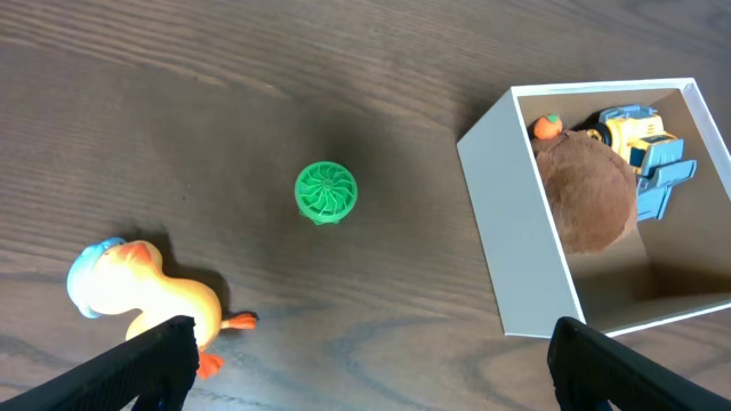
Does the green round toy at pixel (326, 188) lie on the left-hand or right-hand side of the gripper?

left

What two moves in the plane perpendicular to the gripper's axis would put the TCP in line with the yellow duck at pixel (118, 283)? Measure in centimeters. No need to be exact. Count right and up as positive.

[-16, -8]

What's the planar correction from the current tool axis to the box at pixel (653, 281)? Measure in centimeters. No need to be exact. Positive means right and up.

[29, -16]

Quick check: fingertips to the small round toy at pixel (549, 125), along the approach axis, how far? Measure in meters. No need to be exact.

0.26

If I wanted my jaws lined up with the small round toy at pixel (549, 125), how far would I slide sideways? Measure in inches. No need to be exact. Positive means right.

6

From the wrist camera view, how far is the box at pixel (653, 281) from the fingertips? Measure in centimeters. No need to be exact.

40

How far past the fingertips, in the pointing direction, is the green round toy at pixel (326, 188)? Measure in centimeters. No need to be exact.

20

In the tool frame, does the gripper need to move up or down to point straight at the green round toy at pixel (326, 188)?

down

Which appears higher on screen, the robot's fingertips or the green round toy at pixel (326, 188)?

the green round toy at pixel (326, 188)

